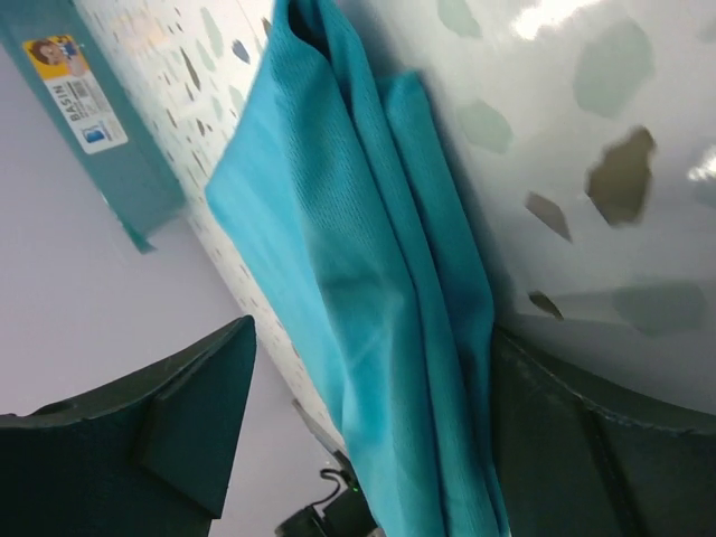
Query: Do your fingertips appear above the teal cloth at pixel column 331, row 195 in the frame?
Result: No.
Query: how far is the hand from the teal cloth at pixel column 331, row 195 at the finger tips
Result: 51 mm.
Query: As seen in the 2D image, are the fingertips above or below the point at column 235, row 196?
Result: Below.
